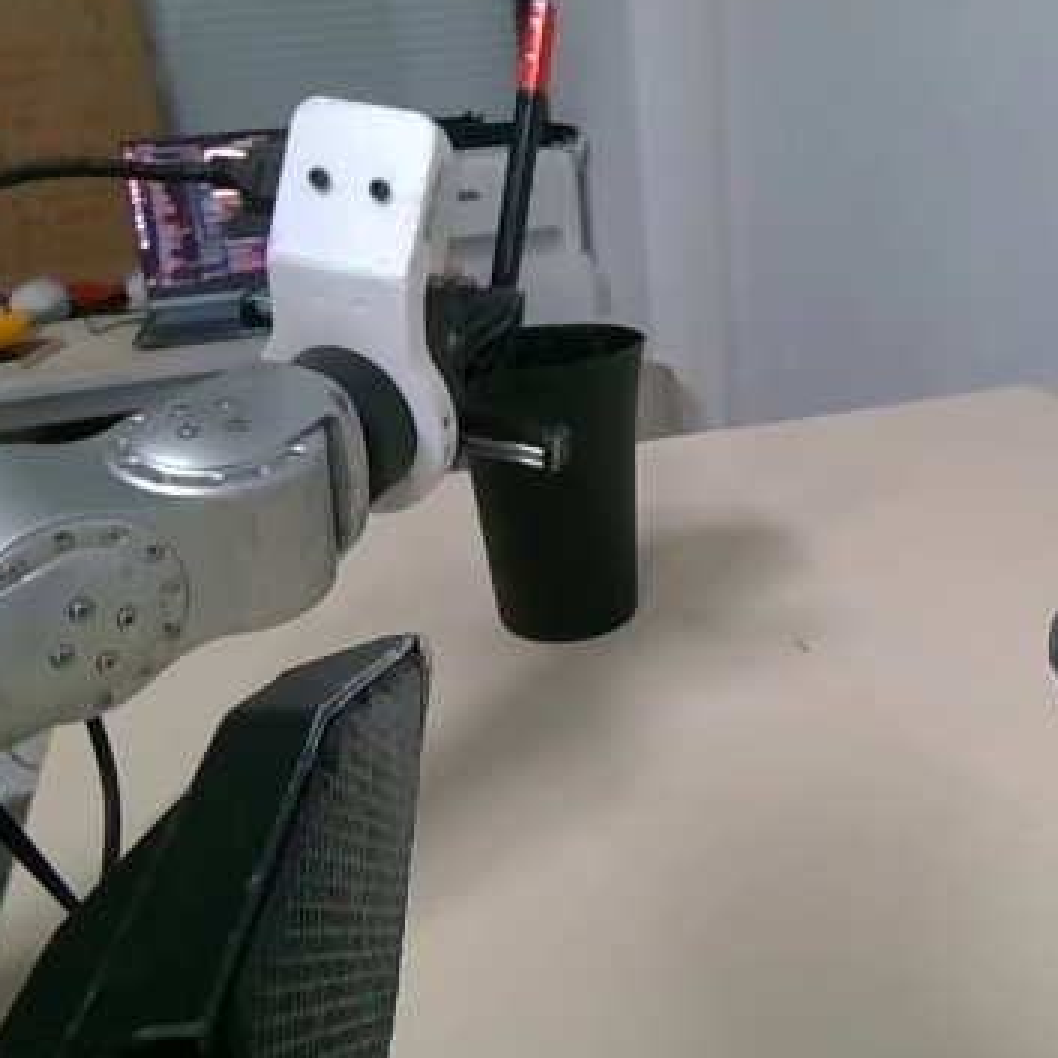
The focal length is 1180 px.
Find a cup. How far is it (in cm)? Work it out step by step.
Location: (558, 531)
Edges: (475, 484), (633, 484)
Span in pixels = 633 - 475 = 158 px
Real span ≈ 6.1 cm
Distance from the camera = focal length · real span / span in pixels = 1180 · 6.1 / 158 = 45.6 cm
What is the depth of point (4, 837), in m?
0.281
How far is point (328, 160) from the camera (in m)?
0.323
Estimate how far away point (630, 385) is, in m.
0.441
